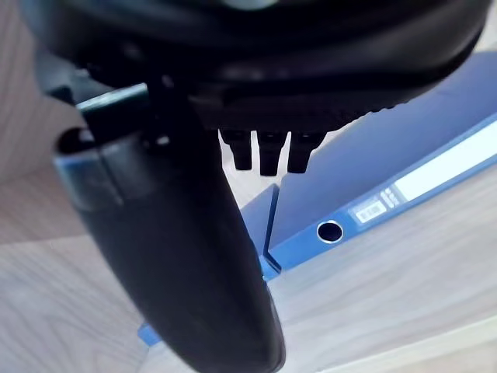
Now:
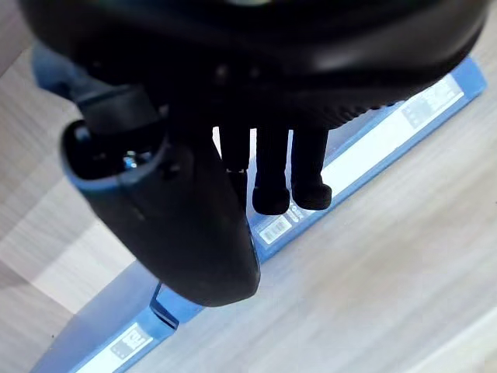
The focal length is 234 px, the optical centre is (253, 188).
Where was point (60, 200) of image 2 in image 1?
hidden
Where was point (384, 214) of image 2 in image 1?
[486, 211]
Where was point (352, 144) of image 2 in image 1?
[467, 145]
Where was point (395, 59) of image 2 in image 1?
on the gripper
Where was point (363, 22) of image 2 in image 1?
on the gripper
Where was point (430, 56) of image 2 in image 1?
on the gripper
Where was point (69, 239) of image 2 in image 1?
hidden
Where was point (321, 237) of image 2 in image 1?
[420, 221]
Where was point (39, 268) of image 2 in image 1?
hidden
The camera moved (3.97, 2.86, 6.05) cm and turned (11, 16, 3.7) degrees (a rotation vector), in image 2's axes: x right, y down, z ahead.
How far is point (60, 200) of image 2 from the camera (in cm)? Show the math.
Same point in image 1: hidden, so can't triangulate
Depth ~ 39.2 cm
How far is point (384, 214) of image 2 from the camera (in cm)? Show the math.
Same point in image 1: (486, 211)
Lens distortion: small
With the camera's turn undone = (486, 211) rotated by (-11, -16, -3.7) degrees = (388, 238)
Shift in y = 238 - 214 = 24 px
Pixels from centre = 238 - 188 = 50 px
Depth = (focal length * move down - pixels from centre * move ahead) / shift = (234 * 2.86 - 50 * 6.05) / 24 = (669.24 - 302.5) / 24 = 366.74 / 24 = 15.3 cm
